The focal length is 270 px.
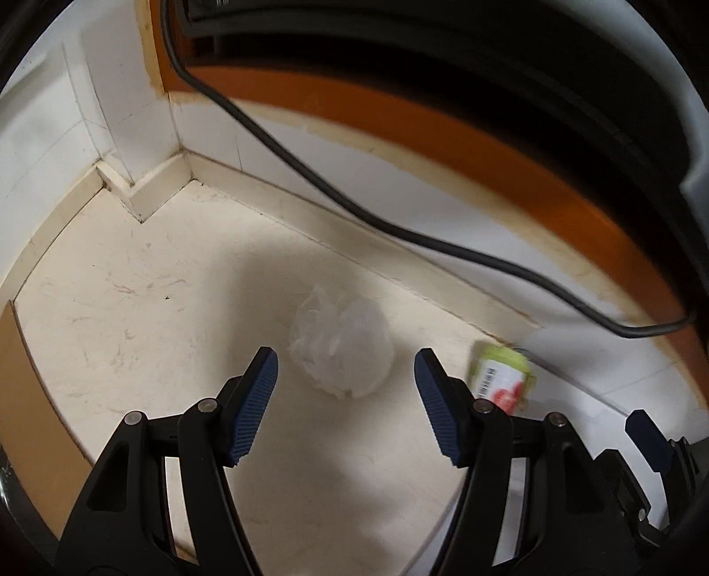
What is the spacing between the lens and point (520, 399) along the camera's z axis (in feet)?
0.576

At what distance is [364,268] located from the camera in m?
0.238

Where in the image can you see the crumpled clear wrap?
[341,350]

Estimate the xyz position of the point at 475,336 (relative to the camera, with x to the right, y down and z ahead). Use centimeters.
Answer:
(10.8, 4.7, 22.0)

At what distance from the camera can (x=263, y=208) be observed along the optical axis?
256 mm

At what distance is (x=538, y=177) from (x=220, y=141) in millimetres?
271

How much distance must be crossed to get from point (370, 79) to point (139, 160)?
0.280 m

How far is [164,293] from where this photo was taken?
202 millimetres

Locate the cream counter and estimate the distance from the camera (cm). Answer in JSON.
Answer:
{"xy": [133, 310], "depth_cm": 18.9}

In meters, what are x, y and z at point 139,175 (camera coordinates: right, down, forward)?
(-0.248, -0.125, 0.233)

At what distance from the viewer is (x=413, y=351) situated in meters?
0.207

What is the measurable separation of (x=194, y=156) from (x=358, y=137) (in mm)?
225

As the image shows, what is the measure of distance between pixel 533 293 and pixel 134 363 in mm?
324

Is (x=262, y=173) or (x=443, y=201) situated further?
(x=262, y=173)

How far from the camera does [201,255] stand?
8.83 inches

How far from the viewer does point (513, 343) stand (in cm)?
21.6

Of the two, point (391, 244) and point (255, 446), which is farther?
point (391, 244)

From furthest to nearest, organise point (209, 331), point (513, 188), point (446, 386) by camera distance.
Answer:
point (209, 331) > point (513, 188) > point (446, 386)

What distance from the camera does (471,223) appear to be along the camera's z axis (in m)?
0.168
